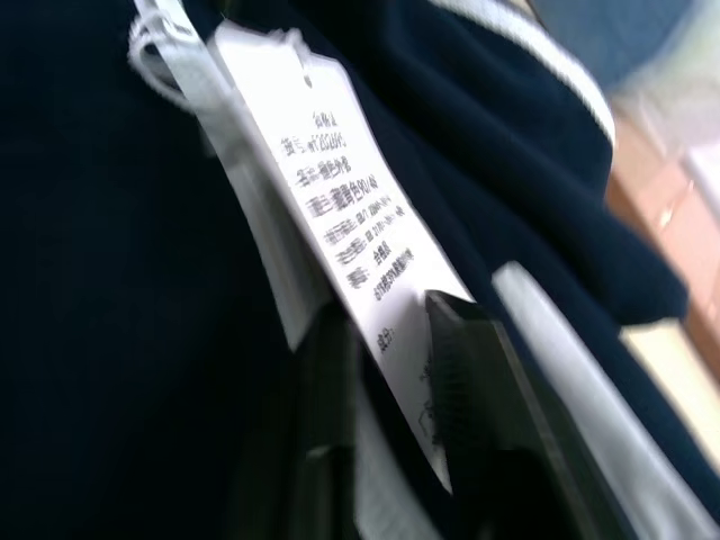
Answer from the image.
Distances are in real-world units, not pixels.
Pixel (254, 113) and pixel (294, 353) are 2 inches apart.
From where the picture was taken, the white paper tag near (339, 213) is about 4 inches away.
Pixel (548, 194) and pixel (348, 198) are 3 inches apart.
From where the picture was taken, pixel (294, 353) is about 3 inches away.
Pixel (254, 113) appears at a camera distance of 3 inches.
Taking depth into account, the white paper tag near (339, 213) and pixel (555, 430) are 2 inches apart.
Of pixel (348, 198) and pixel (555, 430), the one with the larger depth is pixel (348, 198).
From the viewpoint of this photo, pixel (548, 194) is 5 inches away.
